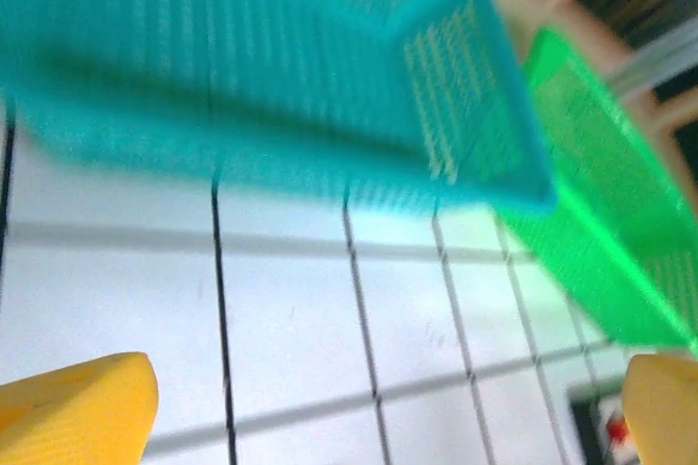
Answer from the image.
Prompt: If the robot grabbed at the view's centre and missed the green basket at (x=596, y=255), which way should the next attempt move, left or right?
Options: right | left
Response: right

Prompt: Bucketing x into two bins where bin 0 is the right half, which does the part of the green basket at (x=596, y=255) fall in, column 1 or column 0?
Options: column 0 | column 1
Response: column 0

